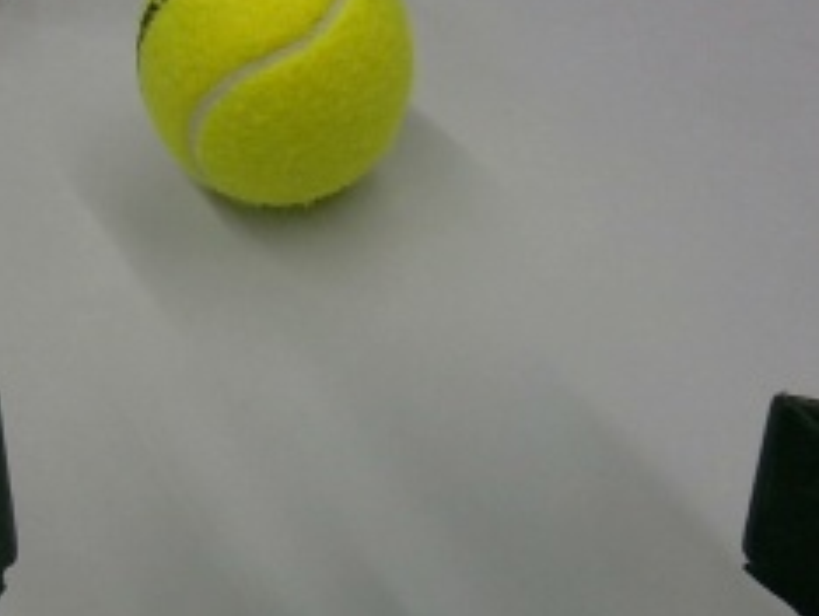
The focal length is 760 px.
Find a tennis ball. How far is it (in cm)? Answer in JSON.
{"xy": [274, 47], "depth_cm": 15.7}
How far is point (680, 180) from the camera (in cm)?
21.5
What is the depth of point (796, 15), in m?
0.257
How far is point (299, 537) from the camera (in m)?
0.159
